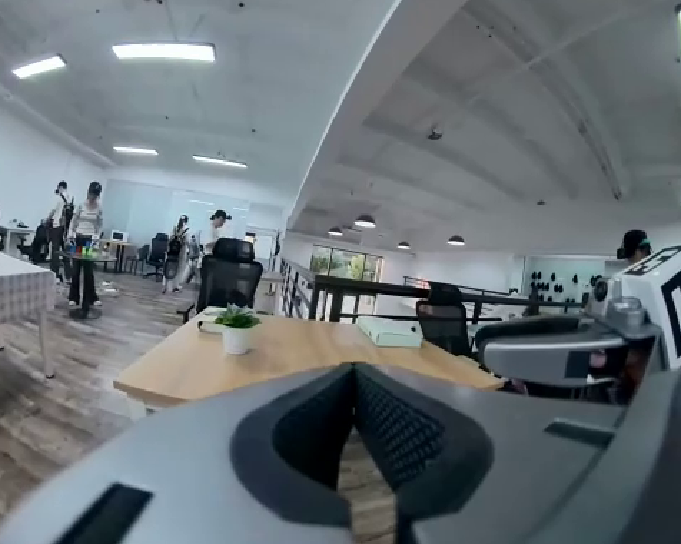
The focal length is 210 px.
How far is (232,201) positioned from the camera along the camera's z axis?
5.278 meters

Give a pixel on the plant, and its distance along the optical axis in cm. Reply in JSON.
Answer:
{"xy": [236, 329], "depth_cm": 63.1}

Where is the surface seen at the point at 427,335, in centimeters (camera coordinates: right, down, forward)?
(57.3, 43.1, 135.6)

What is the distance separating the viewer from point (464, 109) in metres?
2.370

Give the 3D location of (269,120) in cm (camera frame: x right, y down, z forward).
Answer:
(-146.2, -303.9, 367.1)

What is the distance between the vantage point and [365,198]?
6.419 m

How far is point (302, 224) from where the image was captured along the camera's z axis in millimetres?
6935

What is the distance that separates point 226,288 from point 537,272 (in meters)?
7.246

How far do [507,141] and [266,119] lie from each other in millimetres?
4511

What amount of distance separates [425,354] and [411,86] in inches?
127.01

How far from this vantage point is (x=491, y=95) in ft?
6.360

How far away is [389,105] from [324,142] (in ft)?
6.360

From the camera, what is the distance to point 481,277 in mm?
5649

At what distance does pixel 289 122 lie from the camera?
3688 millimetres

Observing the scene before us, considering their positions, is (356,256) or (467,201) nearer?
(467,201)

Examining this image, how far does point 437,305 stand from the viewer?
1450mm

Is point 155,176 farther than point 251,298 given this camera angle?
Yes

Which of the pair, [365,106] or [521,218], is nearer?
[365,106]
